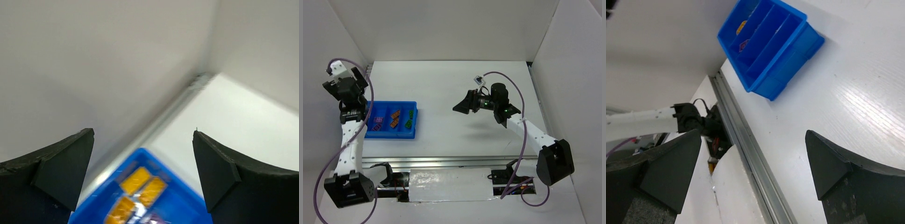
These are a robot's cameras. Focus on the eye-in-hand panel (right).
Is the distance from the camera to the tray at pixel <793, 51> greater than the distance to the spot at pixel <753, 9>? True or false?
false
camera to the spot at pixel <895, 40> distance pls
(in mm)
around 302 millimetres
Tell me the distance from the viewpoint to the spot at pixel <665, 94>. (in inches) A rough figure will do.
around 31 inches
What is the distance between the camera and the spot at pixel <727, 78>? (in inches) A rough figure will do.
around 26 inches
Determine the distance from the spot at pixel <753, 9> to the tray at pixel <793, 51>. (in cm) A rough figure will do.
around 33 centimetres
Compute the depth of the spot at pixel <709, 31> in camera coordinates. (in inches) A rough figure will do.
around 27 inches
